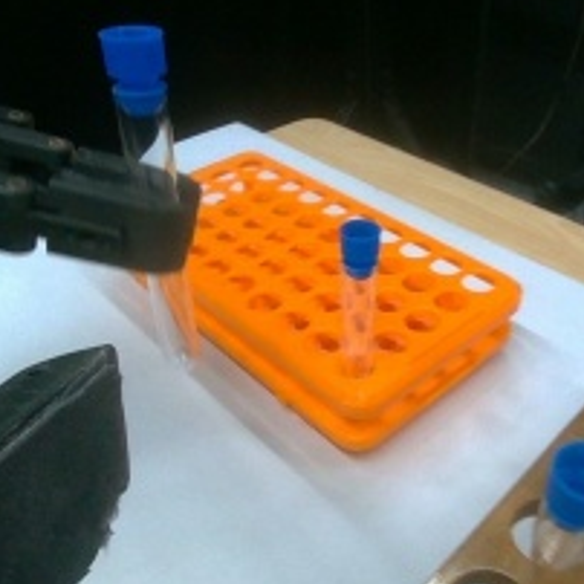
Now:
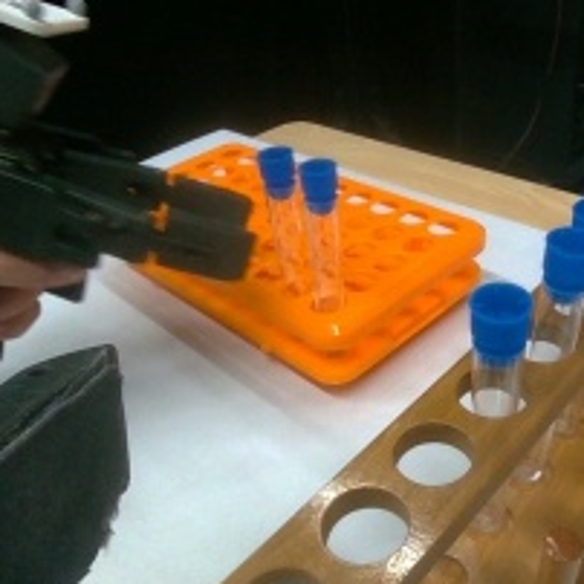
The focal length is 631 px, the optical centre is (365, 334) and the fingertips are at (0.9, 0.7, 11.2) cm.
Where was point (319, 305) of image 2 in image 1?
[348, 365]
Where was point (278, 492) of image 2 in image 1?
[286, 558]
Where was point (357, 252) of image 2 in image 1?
[388, 304]
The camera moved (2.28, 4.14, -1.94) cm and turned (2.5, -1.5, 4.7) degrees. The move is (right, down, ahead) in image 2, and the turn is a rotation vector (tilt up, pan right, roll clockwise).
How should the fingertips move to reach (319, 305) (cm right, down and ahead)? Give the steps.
Match in image 1: (348, 365)
Lens distortion: small
Corrected for the turn = (348, 365) rotated by (-2.5, 1.5, -4.7) degrees = (368, 393)
Shift in y = 393 - 305 = 88 px
Pixels from centre = 393 - 334 = 59 px
Depth = (focal length * move down - pixels from centre * move ahead) / shift = (631 * 4.14 - 59 * (-1.94)) / 88 = (2612.34 - (-114.46)) / 88 = 2726.8 / 88 = 31.0 cm
Right of the camera = (x - centre x) * depth / focal length = (319 - 365) * 31.0 / 631 = -2.3 cm
Down from the camera = (y - centre y) * depth / focal length = (305 - 334) * 31.0 / 631 = -1.4 cm
Offset = (right, down, depth) - fingertips = (-2.3, -1.4, 31.0) - (0.9, 0.7, 11.2) = (-3.2, -2.1, 19.8) cm
Is that point where the fingertips would close? no
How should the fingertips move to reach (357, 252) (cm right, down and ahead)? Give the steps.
Match in image 1: (388, 304)
Lens distortion: small
Corrected for the turn = (388, 304) rotated by (-2.5, 1.5, -4.7) degrees = (403, 329)
Shift in y = 329 - 252 = 77 px
Pixels from centre = 329 - 334 = -5 px
Depth = (focal length * move down - pixels from centre * move ahead) / shift = (631 * 4.14 - (-5) * (-1.94)) / 77 = (2612.34 - 9.7) / 77 = 2602.64 / 77 = 33.8 cm
Right of the camera = (x - centre x) * depth / focal length = (357 - 365) * 33.8 / 631 = -0.4 cm
Down from the camera = (y - centre y) * depth / focal length = (252 - 334) * 33.8 / 631 = -4.4 cm
Offset = (right, down, depth) - fingertips = (-0.4, -4.4, 33.8) - (0.9, 0.7, 11.2) = (-1.3, -5.1, 22.6) cm
Is that point where the fingertips would close? no
